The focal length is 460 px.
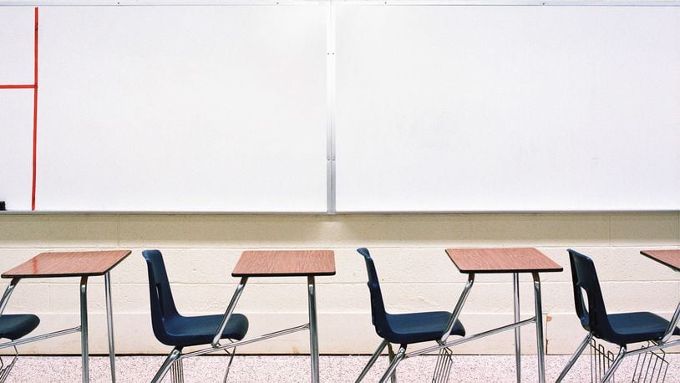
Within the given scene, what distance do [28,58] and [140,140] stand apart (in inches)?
32.0

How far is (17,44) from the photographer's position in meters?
2.73

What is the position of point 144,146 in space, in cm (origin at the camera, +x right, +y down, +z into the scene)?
(-117, -27, 277)

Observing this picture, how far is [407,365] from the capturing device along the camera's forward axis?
2.71 metres

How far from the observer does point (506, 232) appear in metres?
2.85

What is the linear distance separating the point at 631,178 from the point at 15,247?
12.5 feet

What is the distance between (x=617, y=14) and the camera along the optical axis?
2766 mm

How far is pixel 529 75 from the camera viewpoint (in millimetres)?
2775

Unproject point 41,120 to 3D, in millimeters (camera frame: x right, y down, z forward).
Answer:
(-1782, -421, 2746)

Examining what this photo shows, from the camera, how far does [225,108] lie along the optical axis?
109 inches

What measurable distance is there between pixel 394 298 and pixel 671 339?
1.75 m

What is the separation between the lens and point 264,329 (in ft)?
9.37

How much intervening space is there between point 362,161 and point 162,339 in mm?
1461

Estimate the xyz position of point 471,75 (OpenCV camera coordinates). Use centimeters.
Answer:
(79, -70, 277)

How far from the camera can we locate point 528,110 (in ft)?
9.12

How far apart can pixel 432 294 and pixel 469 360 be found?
44 cm

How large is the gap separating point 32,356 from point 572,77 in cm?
372

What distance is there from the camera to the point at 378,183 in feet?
9.11
